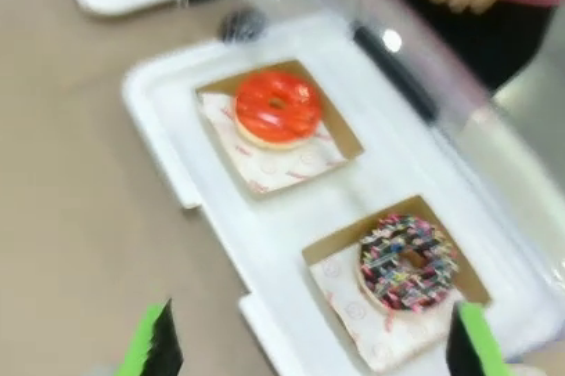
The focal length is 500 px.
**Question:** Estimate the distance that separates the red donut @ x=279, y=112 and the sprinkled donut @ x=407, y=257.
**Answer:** 19.4 centimeters.

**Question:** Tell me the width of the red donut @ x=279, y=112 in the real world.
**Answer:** 8.9 centimeters.

